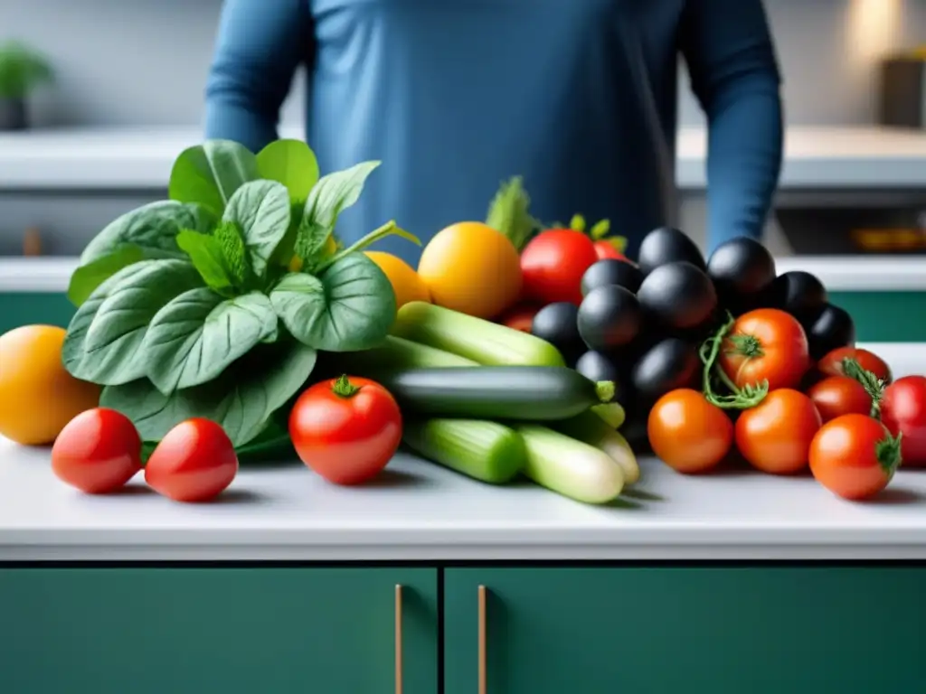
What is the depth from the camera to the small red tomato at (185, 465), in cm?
77.6
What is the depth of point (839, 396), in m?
0.868
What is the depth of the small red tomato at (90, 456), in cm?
79.5
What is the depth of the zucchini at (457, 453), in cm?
82.5
